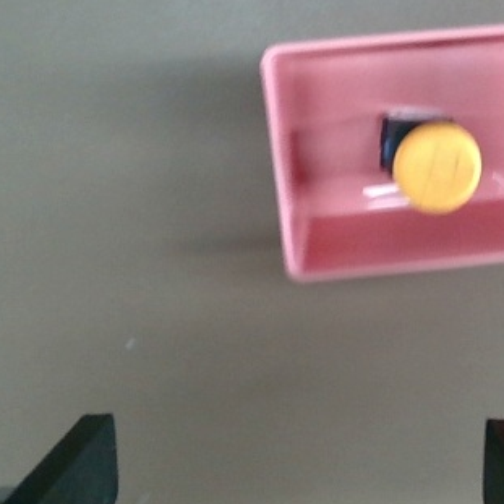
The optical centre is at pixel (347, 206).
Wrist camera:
Q: What are the coordinates, in cm, of the yellow button in a camera-centered frame with axes x forward, y left, z up?
A: (27.4, -3.9, 2.3)
